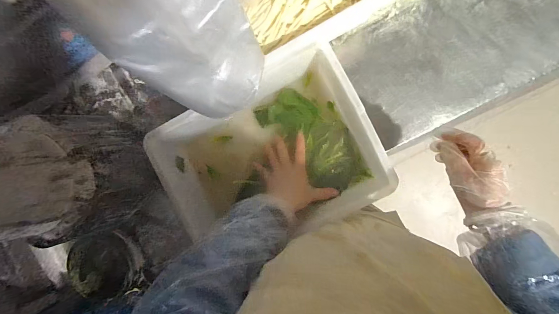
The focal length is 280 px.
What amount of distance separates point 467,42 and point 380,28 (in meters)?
0.15

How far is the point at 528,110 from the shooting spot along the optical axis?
1.61 m

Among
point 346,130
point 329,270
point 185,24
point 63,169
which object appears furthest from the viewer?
point 346,130

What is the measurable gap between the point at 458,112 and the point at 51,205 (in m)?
0.67

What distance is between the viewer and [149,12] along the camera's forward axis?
0.733ft

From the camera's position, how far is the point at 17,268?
0.57 metres

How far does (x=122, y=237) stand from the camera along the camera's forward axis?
563mm

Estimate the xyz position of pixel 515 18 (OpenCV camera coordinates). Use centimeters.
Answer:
(41.5, -24.5, 49.5)

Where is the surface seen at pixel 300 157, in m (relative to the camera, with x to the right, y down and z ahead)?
(0.037, 0.001, 0.512)

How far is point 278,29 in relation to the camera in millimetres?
427

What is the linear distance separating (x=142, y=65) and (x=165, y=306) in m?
0.23

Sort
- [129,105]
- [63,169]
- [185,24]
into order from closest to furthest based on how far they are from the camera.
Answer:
[185,24] → [63,169] → [129,105]

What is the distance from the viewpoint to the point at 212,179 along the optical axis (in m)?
0.58

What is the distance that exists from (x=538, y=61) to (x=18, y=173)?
2.676 ft

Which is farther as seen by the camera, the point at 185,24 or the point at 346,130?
the point at 346,130

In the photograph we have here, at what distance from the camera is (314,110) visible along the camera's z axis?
51.9cm

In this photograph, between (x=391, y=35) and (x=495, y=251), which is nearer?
(x=495, y=251)

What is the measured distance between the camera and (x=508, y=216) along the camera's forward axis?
330mm

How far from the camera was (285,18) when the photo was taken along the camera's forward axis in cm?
42.0

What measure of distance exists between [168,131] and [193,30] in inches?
9.83

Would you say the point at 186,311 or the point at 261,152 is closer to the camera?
the point at 186,311

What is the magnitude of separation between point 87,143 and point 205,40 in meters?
0.29

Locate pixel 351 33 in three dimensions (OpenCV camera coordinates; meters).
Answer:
(0.135, -0.231, 0.529)
